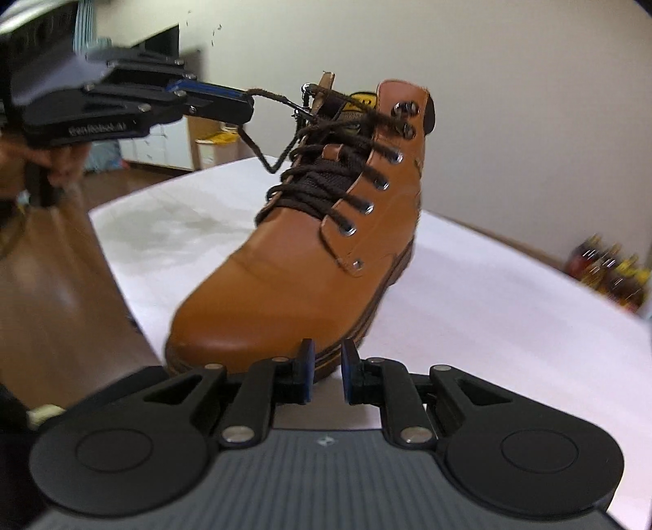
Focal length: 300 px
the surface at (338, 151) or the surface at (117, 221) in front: The surface at (338, 151)
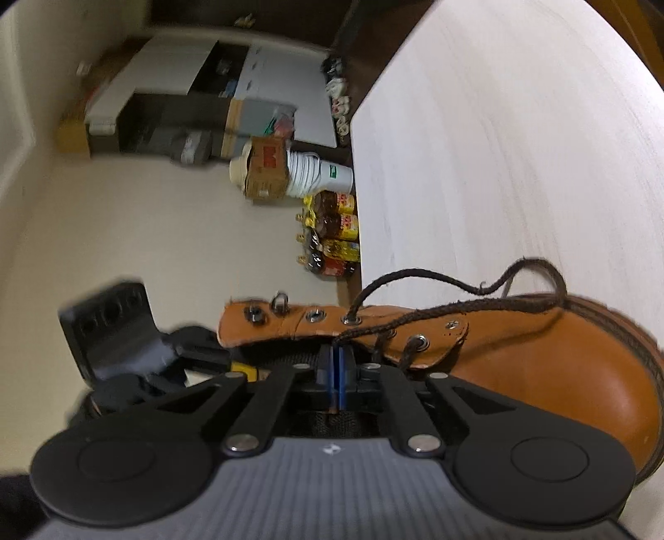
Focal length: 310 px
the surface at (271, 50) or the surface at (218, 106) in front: The surface at (218, 106)
